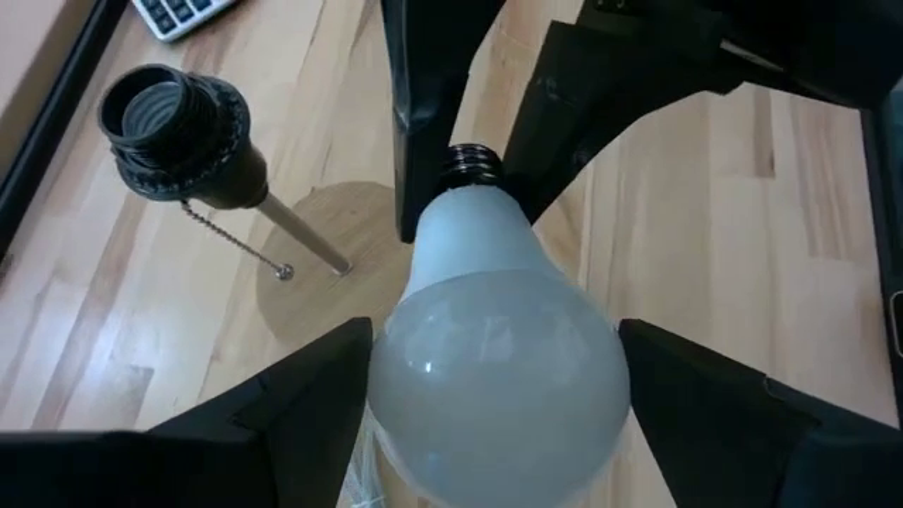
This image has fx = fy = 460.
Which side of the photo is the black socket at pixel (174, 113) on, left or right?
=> left
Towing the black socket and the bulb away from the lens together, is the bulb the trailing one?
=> yes
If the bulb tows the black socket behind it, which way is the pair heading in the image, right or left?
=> right
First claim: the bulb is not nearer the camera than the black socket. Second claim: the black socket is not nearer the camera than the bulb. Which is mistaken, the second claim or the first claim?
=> the first claim
